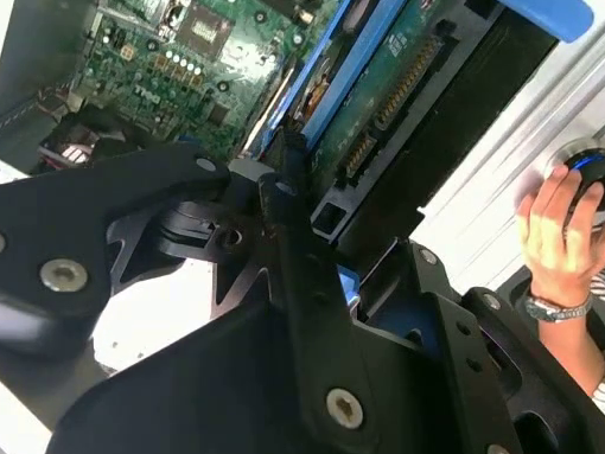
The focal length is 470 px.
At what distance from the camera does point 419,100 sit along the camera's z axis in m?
0.11

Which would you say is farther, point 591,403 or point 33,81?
point 33,81

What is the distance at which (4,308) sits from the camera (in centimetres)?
6.0

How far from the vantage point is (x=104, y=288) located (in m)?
0.07

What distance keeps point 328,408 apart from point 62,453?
0.03 metres

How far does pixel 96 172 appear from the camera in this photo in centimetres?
8.9

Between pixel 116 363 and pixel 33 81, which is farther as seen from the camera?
pixel 116 363

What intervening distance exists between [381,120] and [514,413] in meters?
0.07

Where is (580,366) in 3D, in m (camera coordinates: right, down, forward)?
(0.380, 0.191, 0.648)

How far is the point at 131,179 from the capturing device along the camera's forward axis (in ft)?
0.30

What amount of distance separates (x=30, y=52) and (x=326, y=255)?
1.143ft

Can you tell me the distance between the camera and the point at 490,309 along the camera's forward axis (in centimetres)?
11.4

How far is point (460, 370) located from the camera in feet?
0.27

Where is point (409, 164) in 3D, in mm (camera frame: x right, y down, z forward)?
(28, -17, 123)

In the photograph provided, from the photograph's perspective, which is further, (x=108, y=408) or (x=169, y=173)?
(x=169, y=173)

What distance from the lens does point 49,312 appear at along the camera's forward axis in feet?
0.20

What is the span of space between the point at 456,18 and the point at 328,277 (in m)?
0.07

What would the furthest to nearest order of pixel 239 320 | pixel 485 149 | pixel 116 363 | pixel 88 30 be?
1. pixel 116 363
2. pixel 485 149
3. pixel 88 30
4. pixel 239 320

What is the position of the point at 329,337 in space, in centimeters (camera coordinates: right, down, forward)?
(0.4, 1.7, 7.5)

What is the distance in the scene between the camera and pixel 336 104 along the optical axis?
147 mm

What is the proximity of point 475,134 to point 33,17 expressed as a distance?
0.33 m

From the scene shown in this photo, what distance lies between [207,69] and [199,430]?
0.42 metres

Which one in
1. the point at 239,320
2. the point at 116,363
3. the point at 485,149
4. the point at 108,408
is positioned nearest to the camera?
the point at 108,408
